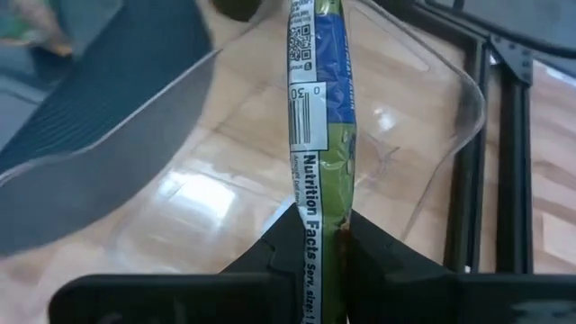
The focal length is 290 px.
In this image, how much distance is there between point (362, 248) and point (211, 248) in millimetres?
180

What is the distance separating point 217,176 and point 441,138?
24.1 centimetres

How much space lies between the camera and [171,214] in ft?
0.749

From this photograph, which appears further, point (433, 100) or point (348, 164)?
point (433, 100)

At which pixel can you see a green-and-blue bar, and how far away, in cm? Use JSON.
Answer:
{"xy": [319, 108], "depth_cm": 8.4}

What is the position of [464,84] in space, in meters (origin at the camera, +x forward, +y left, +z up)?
(0.355, -0.216, 0.098)

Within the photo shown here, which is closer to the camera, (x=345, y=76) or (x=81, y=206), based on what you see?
(x=345, y=76)

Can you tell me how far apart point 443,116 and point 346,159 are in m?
0.298

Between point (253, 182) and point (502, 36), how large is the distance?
37.3 centimetres

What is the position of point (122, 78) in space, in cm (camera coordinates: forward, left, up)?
(25.9, 14.8, 7.6)

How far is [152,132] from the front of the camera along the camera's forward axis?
24.8cm

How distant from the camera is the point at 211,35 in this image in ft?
0.984

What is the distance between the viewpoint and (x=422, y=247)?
266mm

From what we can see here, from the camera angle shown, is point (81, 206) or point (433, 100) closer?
point (81, 206)

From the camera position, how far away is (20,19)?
0.233 metres

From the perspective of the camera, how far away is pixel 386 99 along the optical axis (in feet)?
1.051

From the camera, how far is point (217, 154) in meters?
0.255

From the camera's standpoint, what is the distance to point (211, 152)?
254 mm
